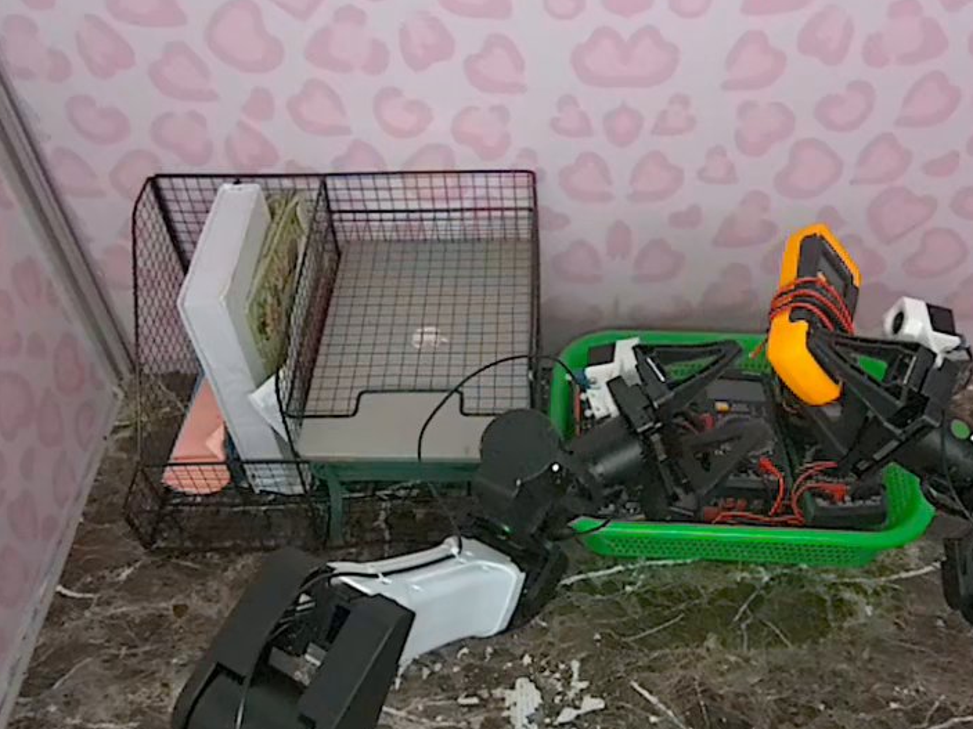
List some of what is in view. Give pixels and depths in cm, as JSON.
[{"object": "black wire desk organizer", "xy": [320, 327], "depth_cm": 105.3}, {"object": "pink notebook", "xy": [195, 466], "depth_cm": 104.5}, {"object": "white upright folder", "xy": [240, 302], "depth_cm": 95.7}]
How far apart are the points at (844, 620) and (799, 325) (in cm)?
38.2
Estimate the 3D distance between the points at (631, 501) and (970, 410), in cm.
45.4
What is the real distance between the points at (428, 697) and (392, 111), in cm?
57.1
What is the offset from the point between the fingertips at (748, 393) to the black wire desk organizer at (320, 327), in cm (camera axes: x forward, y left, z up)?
23.2, 39.4, 8.0
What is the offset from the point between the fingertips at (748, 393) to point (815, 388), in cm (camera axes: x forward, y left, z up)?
-6.3, -3.8, 0.1
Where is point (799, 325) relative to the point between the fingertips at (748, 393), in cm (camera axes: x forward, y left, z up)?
-7.0, -2.5, 4.5
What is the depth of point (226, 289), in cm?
91.3
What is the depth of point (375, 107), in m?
1.020
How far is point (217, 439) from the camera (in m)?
1.062
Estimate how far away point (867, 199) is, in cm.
110.7
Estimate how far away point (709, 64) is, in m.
0.992
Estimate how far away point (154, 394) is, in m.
1.210
